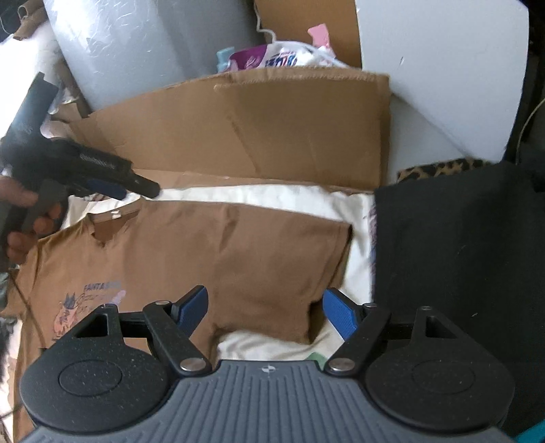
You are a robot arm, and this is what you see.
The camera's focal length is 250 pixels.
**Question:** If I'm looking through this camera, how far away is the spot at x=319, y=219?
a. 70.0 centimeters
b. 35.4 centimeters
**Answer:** b

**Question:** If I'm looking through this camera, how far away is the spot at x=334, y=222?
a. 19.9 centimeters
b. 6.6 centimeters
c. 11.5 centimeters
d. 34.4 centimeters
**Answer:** d

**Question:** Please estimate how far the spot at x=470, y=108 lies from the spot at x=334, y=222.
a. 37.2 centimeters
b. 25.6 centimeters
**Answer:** b

